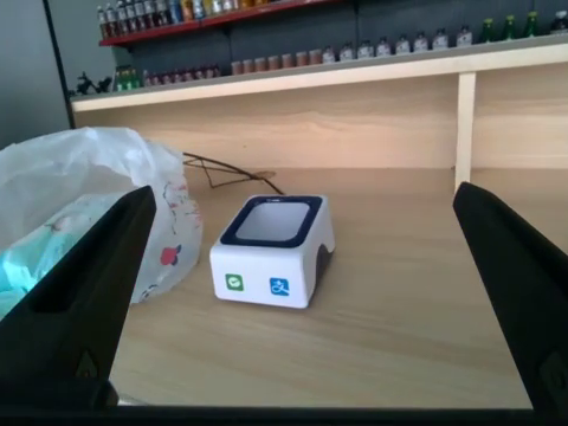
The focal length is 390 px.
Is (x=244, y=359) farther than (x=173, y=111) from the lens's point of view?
No

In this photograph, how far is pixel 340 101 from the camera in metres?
0.637

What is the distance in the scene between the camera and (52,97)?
76.3cm

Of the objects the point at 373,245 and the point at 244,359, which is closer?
the point at 244,359

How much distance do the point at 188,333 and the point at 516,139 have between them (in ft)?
1.626

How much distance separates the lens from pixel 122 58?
2284 mm

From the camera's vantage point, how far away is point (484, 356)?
0.911 ft

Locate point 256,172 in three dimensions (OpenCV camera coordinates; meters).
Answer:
(-0.053, -0.077, 0.745)

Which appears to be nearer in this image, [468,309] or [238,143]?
[468,309]

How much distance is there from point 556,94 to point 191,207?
18.85 inches

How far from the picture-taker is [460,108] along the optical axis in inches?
18.54

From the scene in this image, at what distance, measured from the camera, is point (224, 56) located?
217.1 centimetres

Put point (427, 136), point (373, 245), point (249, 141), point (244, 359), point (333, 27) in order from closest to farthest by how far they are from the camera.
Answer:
1. point (244, 359)
2. point (373, 245)
3. point (427, 136)
4. point (249, 141)
5. point (333, 27)

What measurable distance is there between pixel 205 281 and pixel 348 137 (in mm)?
365

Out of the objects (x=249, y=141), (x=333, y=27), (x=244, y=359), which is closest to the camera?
(x=244, y=359)

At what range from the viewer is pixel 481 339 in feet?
0.960

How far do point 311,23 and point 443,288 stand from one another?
74.65 inches

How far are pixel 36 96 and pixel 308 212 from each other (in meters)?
0.691

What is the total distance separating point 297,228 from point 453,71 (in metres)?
0.280

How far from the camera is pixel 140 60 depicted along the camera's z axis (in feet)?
7.664

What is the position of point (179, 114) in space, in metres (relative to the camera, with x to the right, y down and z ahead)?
(-0.212, -0.200, 0.787)

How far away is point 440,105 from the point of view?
1.876ft

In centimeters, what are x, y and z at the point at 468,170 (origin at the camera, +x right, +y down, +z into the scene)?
(23.6, -5.3, 50.0)
